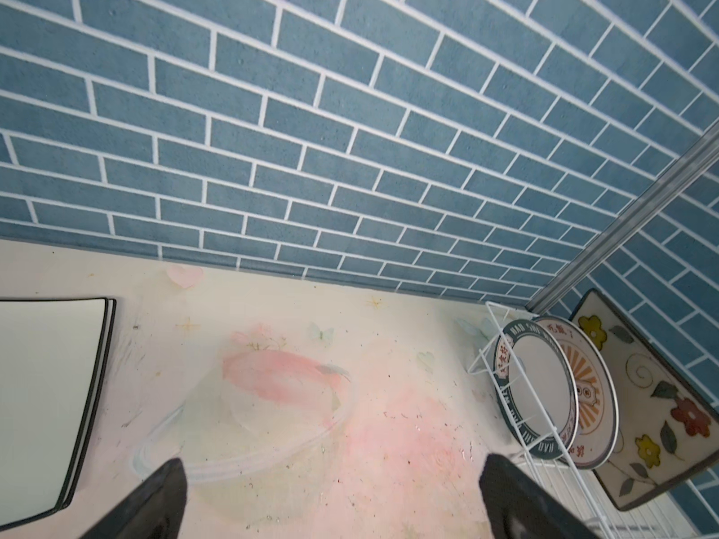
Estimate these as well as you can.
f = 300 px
- Let me know the depth of the point at 275,32. (Unit: centimetres) Leave out the unit.
= 35.2
- Can you tell how far the point at 380,176 is from the camera, in centimetres? Leave out the unit.
= 49.7
- Along the viewing direction, how far away is the point at 221,18, in centimetres? Leave out the unit.
= 33.2
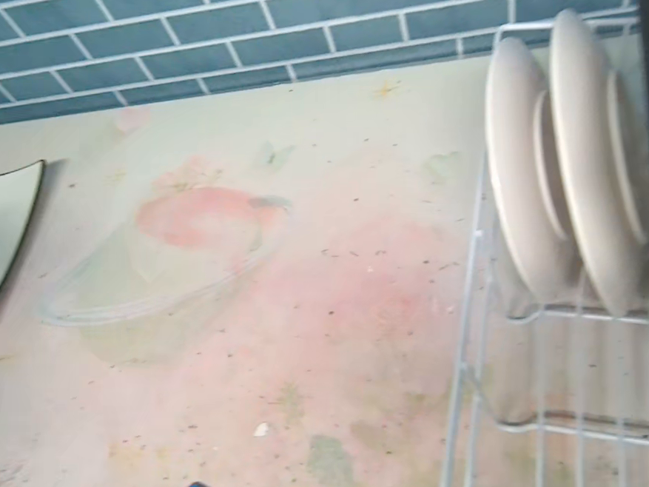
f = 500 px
- Let me know the depth of the point at 442,440. (Unit: centimetres) Leave out the unit.
= 36.1
- Can you tell how far the point at 578,55 is from the camera, in centimetres? Leave out the unit.
= 28.5
- Along the viewing direction, how far away is the point at 259,463, in centimetres? Leave out the unit.
= 39.8
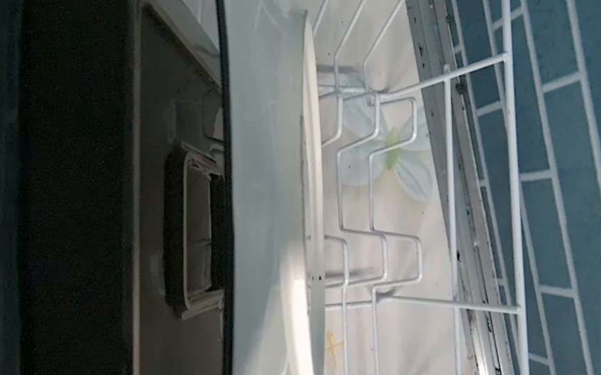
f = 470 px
- Let me know the depth of the point at 230,45. (Unit: centimetres) Leave out the unit.
= 11.9
- Can you tell how far the point at 94,277 is from the camera, in centimetres? Leave out the unit.
= 12.8
- Along the viewing direction, how far away is the point at 599,62, in centimetres? Leave out the unit.
= 33.3
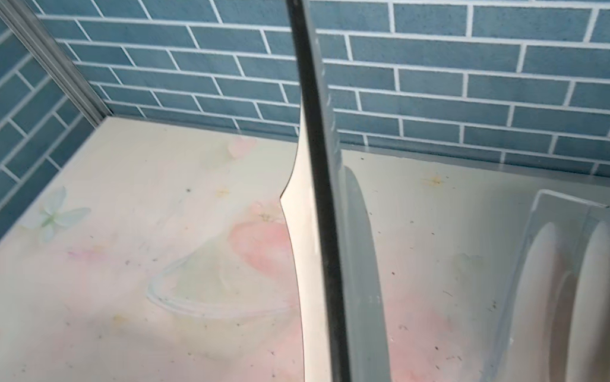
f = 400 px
- Let me know the depth of the point at 171,24. (Unit: centimetres) Leave out the unit.
= 66.3
- Can you tell how far the point at 229,226 is from the camera, in centimetres? Leave out the unit.
= 62.3
- Along the viewing direction, how far away is the point at 553,237, in centimetres? Leave out the unit.
= 30.7
